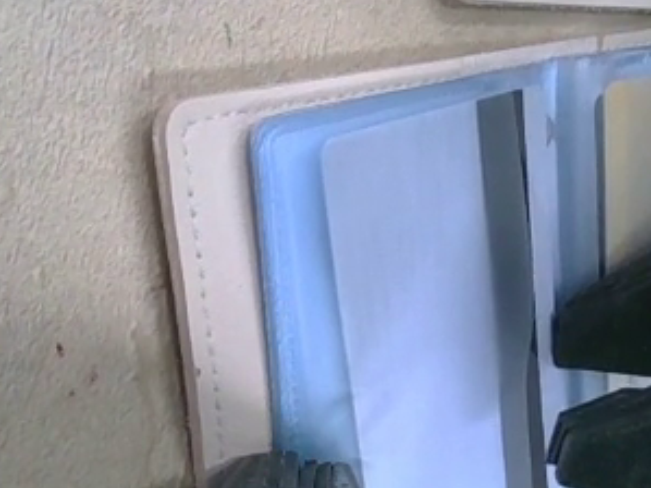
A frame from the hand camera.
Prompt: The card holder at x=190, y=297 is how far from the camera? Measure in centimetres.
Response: 13.6 centimetres, roughly.

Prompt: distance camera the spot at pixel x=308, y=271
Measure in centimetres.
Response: The depth is 14.5 centimetres.

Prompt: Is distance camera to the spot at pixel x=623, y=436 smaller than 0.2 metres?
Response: yes

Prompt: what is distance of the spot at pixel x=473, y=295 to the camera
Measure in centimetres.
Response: The depth is 16.8 centimetres.

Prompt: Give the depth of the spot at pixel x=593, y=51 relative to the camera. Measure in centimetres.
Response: Maybe 18.4 centimetres.

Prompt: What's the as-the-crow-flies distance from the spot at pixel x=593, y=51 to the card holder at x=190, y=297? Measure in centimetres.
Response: Approximately 9.7 centimetres.

